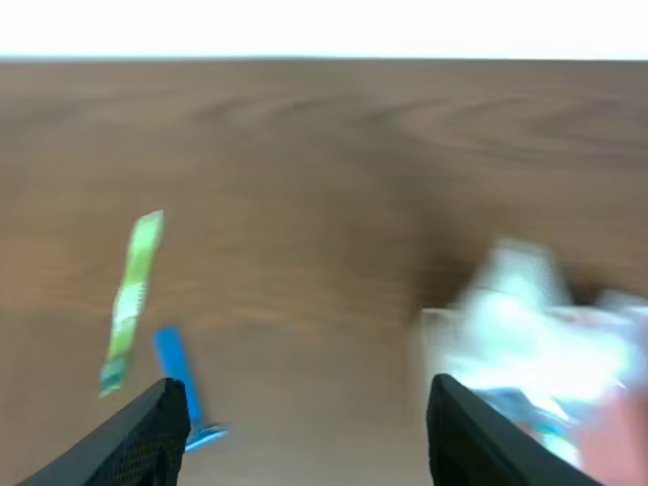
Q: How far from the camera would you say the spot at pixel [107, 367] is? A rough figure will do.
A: The camera is 0.41m from the spot at pixel [107, 367].
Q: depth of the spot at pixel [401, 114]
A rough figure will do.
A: The depth is 0.53m.
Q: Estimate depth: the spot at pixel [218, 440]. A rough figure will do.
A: Roughly 0.38m.
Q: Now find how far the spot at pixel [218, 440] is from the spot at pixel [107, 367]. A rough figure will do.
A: Around 0.13m.
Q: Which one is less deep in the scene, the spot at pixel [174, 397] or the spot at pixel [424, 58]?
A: That's the spot at pixel [174, 397].
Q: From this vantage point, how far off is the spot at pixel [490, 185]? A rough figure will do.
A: It's 0.49m away.
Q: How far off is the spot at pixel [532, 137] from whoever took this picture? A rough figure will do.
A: Depth: 0.51m.
